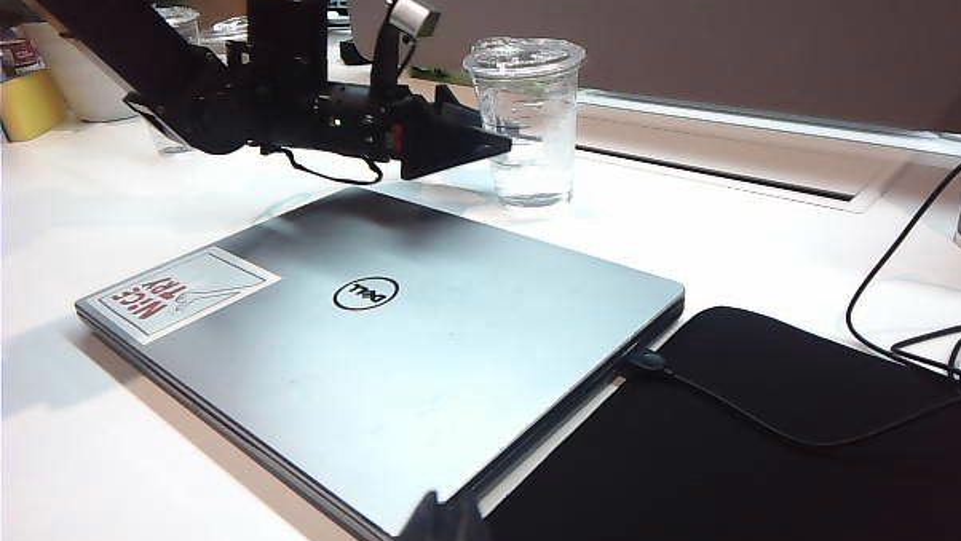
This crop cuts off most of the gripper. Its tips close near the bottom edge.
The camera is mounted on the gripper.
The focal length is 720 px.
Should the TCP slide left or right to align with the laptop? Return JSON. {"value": "left"}
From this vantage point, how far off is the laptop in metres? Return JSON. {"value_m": 0.394}
